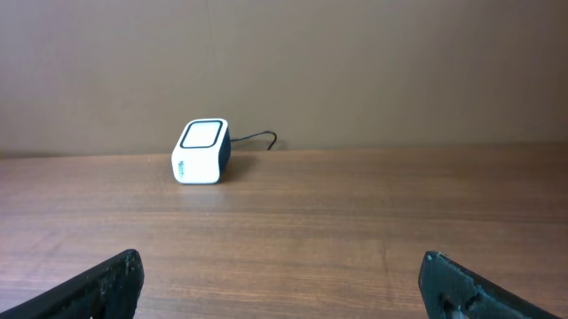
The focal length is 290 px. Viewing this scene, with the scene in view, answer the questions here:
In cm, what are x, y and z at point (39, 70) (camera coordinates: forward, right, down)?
(63.6, -54.0, -19.7)

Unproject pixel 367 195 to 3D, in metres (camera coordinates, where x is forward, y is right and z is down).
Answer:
(0.451, 0.136, 0.058)

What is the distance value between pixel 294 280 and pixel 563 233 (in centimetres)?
32.9

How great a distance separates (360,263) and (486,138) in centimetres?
44.0

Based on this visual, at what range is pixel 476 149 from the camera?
0.562 meters

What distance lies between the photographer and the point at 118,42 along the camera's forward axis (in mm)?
586

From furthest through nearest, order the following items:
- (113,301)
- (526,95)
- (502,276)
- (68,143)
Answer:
(68,143)
(526,95)
(502,276)
(113,301)

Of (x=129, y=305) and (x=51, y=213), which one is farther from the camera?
(x=51, y=213)

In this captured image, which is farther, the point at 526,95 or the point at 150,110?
the point at 150,110

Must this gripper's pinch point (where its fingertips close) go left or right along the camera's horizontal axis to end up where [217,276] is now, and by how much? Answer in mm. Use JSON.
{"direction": "left", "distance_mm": 73}

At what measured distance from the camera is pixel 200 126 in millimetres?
565

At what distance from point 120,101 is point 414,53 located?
2.038ft

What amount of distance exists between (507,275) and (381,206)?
0.162 m

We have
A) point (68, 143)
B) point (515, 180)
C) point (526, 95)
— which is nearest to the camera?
point (515, 180)

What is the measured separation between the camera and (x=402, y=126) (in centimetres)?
58.9

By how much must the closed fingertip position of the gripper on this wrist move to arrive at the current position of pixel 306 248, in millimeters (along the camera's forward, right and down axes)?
(263, 32, 77)

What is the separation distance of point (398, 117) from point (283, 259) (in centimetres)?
39.0

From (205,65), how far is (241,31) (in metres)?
0.102

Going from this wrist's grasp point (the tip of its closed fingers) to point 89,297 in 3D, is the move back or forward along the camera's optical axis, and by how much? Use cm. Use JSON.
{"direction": "back", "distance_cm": 2.5}

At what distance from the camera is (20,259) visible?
1.259 feet

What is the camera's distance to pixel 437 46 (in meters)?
0.513

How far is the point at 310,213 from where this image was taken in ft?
1.381

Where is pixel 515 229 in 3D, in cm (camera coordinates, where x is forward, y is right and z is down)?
(35.5, 29.1, 8.9)

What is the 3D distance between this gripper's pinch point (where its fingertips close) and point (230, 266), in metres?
0.271

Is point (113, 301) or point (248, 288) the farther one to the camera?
point (248, 288)

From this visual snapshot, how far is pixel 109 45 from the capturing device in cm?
59.1

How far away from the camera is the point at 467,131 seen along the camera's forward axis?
57.6 centimetres
